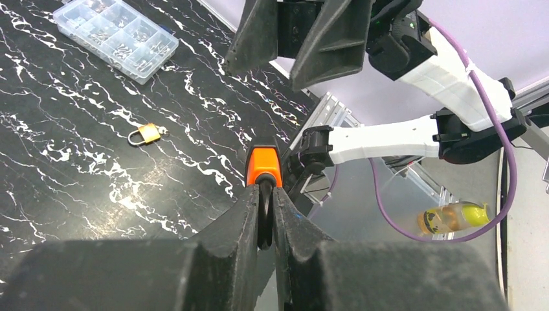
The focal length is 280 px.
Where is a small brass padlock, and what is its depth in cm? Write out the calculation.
Pixel: (151, 132)
Edge pixels: (127, 141), (164, 127)
Apparent size = √((164 − 127)² + (141 − 127)²) = 40 px
Actual size ≈ 7.5 cm
Depth = focal length × actual size / apparent size = 280 × 7.5 / 40 = 52.5 cm
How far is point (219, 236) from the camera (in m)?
0.080
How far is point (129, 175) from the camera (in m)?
0.521
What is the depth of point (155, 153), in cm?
55.9
